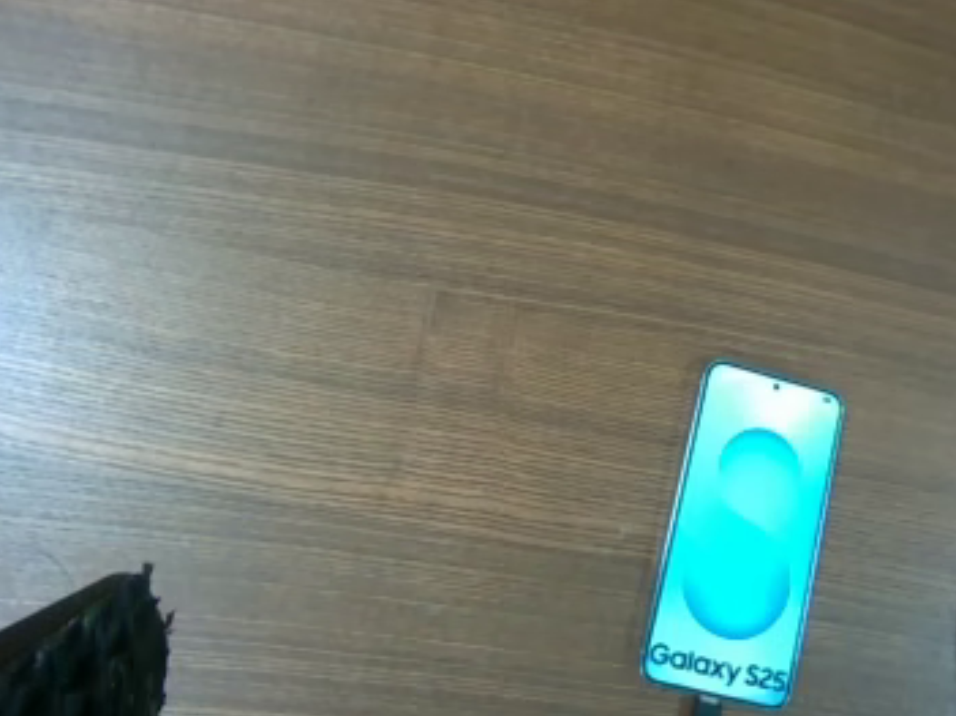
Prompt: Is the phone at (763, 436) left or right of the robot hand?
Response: Right.

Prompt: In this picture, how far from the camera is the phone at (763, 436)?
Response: Roughly 413 mm.

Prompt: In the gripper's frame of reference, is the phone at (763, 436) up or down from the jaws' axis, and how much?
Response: 161 mm down.

